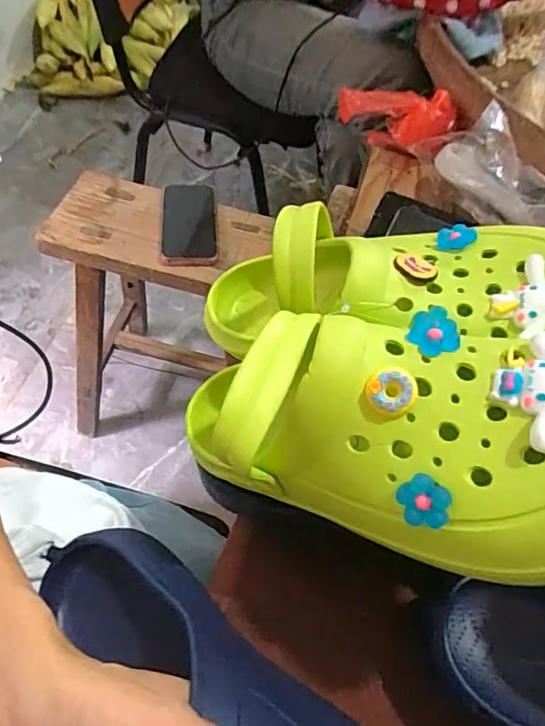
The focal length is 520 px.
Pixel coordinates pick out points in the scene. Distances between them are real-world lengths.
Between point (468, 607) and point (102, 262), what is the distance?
632mm

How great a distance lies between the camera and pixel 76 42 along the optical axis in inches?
79.45

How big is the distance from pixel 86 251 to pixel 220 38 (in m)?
0.579

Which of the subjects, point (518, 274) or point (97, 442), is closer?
point (518, 274)

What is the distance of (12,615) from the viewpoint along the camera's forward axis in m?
0.243

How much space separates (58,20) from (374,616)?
2.425m

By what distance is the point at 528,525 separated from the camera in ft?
0.703

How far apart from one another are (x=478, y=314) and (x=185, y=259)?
0.512 m

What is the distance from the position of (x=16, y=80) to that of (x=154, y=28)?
58.2 cm

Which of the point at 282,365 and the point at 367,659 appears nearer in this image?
the point at 282,365

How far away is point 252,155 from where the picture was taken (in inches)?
46.80

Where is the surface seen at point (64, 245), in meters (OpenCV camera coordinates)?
(-0.299, -0.169, 0.750)

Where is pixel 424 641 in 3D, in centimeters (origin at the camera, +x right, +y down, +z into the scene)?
(11.0, 20.2, 37.9)

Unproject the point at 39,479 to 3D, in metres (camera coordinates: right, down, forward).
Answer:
(-0.217, 0.108, 0.486)

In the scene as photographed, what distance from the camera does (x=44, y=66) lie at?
202.5 cm

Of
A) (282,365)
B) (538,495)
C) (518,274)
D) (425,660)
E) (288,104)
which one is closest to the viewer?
(538,495)

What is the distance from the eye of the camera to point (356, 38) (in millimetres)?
861

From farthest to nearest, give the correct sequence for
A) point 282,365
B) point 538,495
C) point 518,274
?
point 518,274 → point 282,365 → point 538,495

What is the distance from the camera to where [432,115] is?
0.617 m

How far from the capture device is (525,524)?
215 millimetres

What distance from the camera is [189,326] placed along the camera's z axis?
4.518ft

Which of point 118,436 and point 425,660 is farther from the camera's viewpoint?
point 118,436

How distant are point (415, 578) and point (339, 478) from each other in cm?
17.9
